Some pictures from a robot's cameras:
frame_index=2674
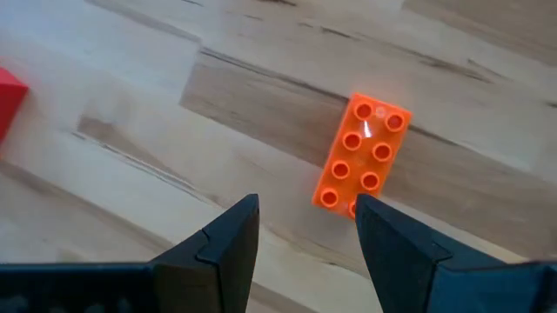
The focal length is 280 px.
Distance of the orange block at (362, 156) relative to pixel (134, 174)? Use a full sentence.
The orange block at (362, 156) lies at a distance from pixel (134, 174) of about 15 cm.
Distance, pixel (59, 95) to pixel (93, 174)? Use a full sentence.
A string stretched from pixel (59, 95) to pixel (93, 174) would measure 6 cm.
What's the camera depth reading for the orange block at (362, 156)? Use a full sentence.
The orange block at (362, 156) appears at a camera distance of 14 cm.
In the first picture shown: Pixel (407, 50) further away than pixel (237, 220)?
yep
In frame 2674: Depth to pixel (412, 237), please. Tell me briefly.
The scene depth at pixel (412, 237) is 7 cm.
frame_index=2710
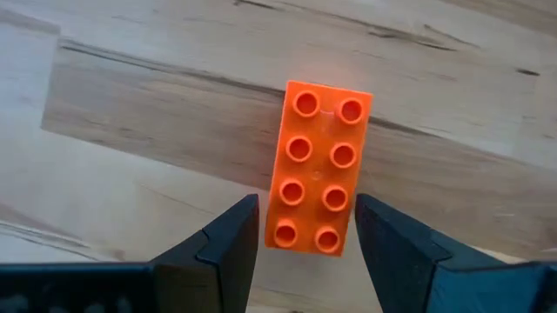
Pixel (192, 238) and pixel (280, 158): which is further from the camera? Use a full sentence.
Of pixel (192, 238) and pixel (280, 158), the one with the larger depth is pixel (280, 158).
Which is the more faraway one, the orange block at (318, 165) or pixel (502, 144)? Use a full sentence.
Of the two, the orange block at (318, 165) and pixel (502, 144), the farther is pixel (502, 144).
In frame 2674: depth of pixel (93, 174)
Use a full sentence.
Relative to the camera, pixel (93, 174) sits at a depth of 19 cm.
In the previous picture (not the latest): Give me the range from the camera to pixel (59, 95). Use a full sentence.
The estimated depth of pixel (59, 95) from the camera is 19 cm.
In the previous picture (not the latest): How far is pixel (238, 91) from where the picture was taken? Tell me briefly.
The photo places pixel (238, 91) at a depth of 17 cm.
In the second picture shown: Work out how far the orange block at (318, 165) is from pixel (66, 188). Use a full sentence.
The distance of the orange block at (318, 165) from pixel (66, 188) is about 11 cm.
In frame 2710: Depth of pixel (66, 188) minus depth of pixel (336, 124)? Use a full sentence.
Along the optical axis, pixel (66, 188) is offset behind pixel (336, 124) by 2 cm.
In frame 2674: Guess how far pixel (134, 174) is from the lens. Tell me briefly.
The camera's distance to pixel (134, 174) comes out to 19 cm.
